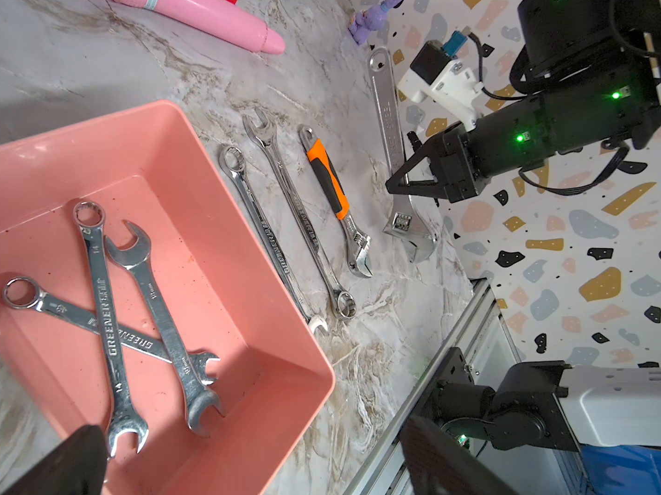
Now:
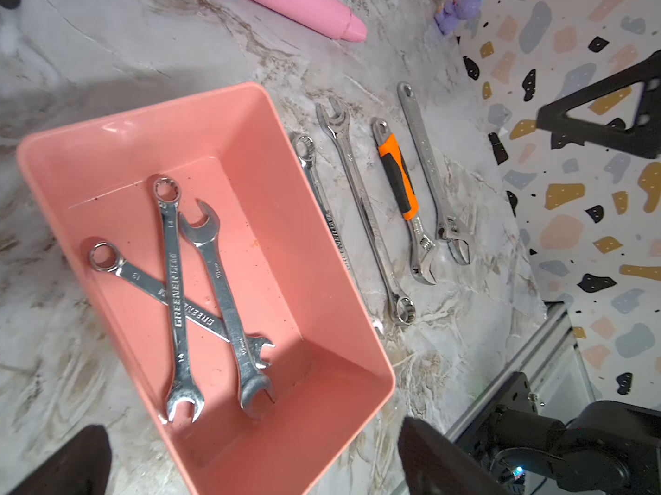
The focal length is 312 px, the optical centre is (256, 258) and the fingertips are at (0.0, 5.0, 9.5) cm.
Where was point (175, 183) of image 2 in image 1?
[98, 206]
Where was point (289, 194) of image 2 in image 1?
[217, 207]
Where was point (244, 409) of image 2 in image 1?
[192, 429]
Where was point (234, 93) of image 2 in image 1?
[149, 111]
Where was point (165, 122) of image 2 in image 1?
[79, 144]
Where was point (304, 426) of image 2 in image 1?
[253, 436]
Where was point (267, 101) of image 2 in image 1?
[182, 118]
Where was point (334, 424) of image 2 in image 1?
[283, 427]
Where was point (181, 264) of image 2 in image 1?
[111, 289]
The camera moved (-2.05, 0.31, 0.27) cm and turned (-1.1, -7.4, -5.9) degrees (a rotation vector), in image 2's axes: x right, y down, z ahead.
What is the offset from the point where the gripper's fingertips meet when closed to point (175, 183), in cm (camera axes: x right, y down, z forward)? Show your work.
Same point in image 1: (98, 206)
Lens distortion: small
Without the rotation = (98, 206) rotated by (1.1, 7.4, 5.9) degrees = (151, 190)
Parallax in x = 151 - 175 = -24 px
Pixels from centre = 151 - 256 = -105 px
Depth = (focal length * move right - pixels from centre * move ahead) / parallax = (312 * (-2.05) - (-105) * 0.27) / (-24) = (-639.6 - (-28.35)) / (-24) = -611.25 / (-24) = 25.5 cm
Right of the camera ~ -6.6 cm
Down from the camera ~ -5.8 cm
Offset = (right, down, depth) - fingertips = (-6.6, -5.8, 25.5) - (0.0, 5.0, 9.5) = (-6.6, -10.8, 16.0) cm
Would closing now pinch that exact spot? no
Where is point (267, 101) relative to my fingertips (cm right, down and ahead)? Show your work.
Same point in image 1: (182, 118)
Lens distortion: small
Without the rotation = (182, 118) rotated by (1.1, 7.4, 5.9) degrees = (238, 109)
Parallax in x = 238 - 267 = -29 px
Pixels from centre = 238 - 256 = -18 px
Depth = (focal length * move right - pixels from centre * move ahead) / parallax = (312 * (-2.05) - (-18) * 0.27) / (-29) = (-639.6 - (-4.86)) / (-29) = -634.74 / (-29) = 21.9 cm
Right of the camera ~ 0.8 cm
Down from the camera ~ -10.4 cm
Offset = (right, down, depth) - fingertips = (0.8, -10.4, 21.9) - (0.0, 5.0, 9.5) = (0.8, -15.4, 12.4) cm
Would closing now pinch that exact spot? no
